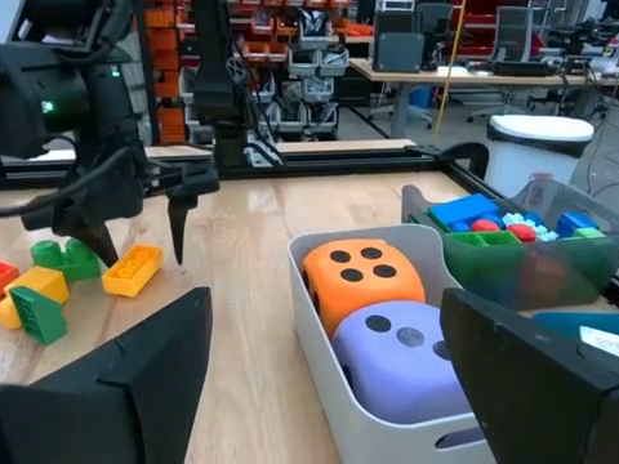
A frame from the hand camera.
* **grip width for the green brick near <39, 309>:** 3.3 cm
